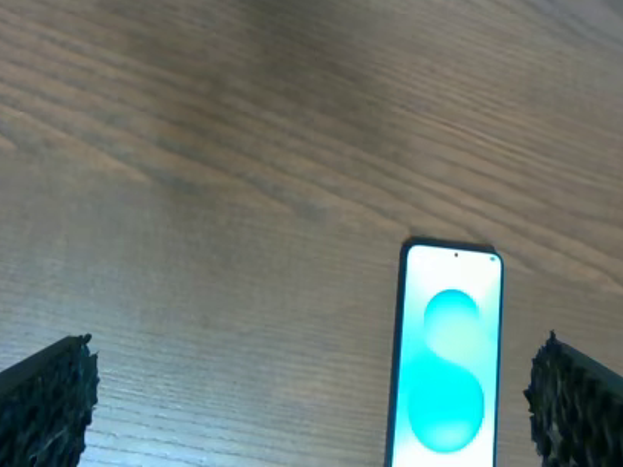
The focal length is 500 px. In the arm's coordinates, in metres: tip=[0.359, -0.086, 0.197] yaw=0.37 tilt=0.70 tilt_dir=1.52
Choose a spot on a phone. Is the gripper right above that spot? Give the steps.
Phone: at (452, 273)
Where the gripper would land: (198, 307)
Gap right in the image ≈ 0.162 m
Gap up in the image ≈ 0.023 m
Image right, in the arm's axes = (cos(yaw), sin(yaw)) = (cos(0.37), sin(0.37)) = (0.932, 0.362)
Image up, in the arm's axes = (-sin(yaw), cos(yaw)) = (-0.362, 0.932)
Move = gap right * image right + gap up * image up = 0.162 * (0.932, 0.362) + 0.023 * (-0.362, 0.932) = (0.143, 0.080) m
New position = tip + move = (0.359, -0.086) + (0.143, 0.080) = (0.502, -0.006) m
Distance to move = sqrt(0.143^2 + 0.080^2) = 0.164 m
Lined up (within 0.02 m)? 0.164 >= 0.02, so no
